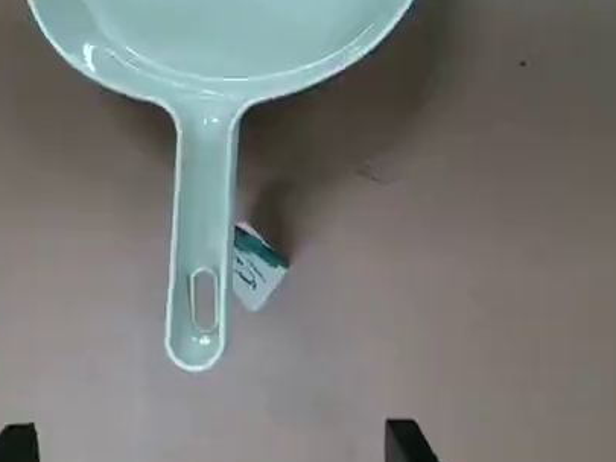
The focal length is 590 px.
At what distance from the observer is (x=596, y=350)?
34.5 cm

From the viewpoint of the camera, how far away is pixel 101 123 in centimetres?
34.9

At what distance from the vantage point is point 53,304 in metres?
0.377

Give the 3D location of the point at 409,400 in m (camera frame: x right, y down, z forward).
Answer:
(0.060, 0.102, 0.364)

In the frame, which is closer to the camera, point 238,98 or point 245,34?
point 238,98

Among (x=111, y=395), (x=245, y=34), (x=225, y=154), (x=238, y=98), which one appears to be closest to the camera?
(x=225, y=154)

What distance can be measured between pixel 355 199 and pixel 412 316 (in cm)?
7.7

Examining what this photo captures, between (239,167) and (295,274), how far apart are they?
72mm

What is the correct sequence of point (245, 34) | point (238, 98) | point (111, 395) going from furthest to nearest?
1. point (111, 395)
2. point (245, 34)
3. point (238, 98)

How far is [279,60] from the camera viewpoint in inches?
12.97

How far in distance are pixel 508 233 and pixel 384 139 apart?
8.6 cm

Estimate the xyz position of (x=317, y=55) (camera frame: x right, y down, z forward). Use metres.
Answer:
(0.005, -0.098, 0.327)

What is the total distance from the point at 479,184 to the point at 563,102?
2.33 inches

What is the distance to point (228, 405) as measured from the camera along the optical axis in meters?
0.378

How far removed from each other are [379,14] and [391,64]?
0.029 m

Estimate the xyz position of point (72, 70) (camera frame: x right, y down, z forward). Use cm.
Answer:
(-14.4, -9.8, 34.4)

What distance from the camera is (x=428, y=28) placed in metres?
0.320

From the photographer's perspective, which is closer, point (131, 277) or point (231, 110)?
point (231, 110)

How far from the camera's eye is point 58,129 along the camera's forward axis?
35.3cm

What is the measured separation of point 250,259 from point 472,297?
129mm

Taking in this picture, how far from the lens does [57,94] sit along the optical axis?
348mm

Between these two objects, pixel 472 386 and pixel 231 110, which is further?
pixel 472 386

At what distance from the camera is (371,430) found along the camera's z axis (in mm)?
370
